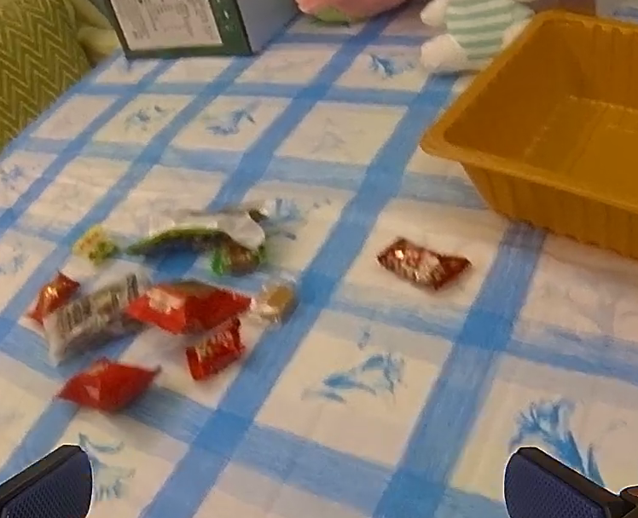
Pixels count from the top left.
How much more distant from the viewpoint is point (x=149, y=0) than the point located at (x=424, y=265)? Roughly 11.8 inches
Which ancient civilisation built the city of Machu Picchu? The Inca civilisation
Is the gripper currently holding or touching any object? The gripper does not appear to be holding anything.
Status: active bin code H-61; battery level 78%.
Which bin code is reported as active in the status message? The active bin code is H-61.
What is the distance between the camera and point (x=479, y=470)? Roughly 11.7 inches
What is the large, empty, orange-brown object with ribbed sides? It is a plastic tray.
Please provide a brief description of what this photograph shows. The photograph shows a table covered with a blue and white checked cloth, on which several wrapped sweets and snacks lie near an orange-brown plastic tray, with the tips of a gripper visible at the bottom.
